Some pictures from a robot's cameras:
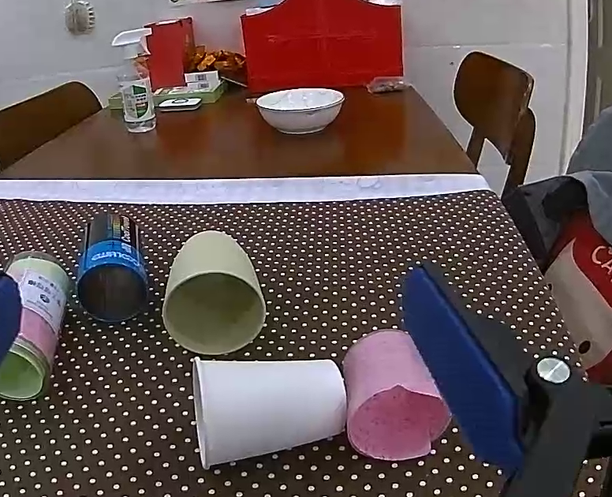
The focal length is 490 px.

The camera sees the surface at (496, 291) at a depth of 0.439 m.
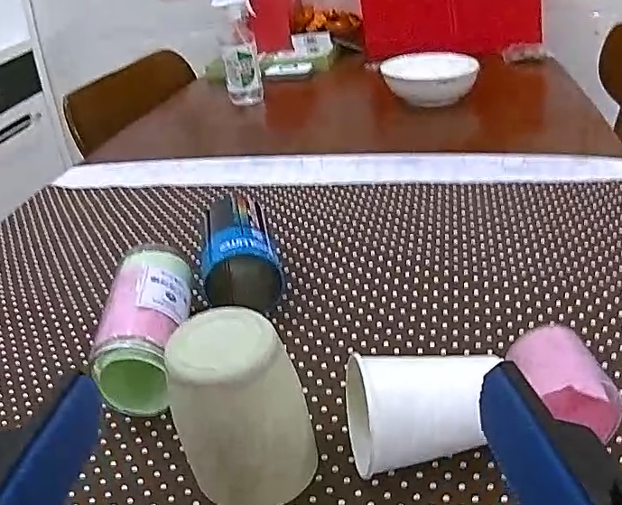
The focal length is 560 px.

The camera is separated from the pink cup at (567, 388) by 0.276 m.
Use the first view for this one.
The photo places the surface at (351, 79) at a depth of 1.182 m.
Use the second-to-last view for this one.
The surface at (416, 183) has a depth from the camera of 0.658 m.
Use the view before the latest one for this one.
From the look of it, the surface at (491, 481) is 0.272 m from the camera.
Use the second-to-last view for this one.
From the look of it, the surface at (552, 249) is 0.747 m from the camera.
